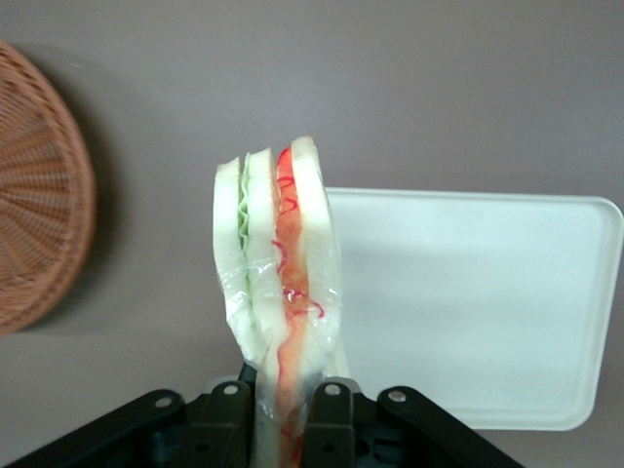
Locate a sandwich and estimate the distance from the camera (inches). Return JSON.
Answer:
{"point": [276, 292], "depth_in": 5}
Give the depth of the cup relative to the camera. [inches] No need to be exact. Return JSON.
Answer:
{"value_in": null}
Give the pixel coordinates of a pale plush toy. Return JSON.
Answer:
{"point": null}
